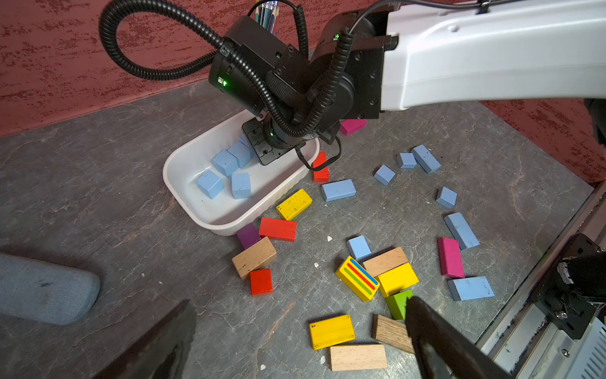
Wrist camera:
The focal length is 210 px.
Depth-wise, which is further back, the spot at pixel (173,279) or the spot at pixel (438,29)? -> spot at pixel (173,279)
Depth-wise, which is further back, the spot at pixel (248,103) or the spot at pixel (391,281)? -> spot at pixel (391,281)
Depth-wise, which is further back, the spot at pixel (328,191) or the spot at pixel (295,301)? -> spot at pixel (328,191)
Find the distance between the spot at pixel (107,349) and the camera. Answer in centimetres. Just the number. -> 26.9
How far does the spot at pixel (295,301) sit from the spot at pixel (107,349)? Answer in centimetres. Just the number. -> 24.5
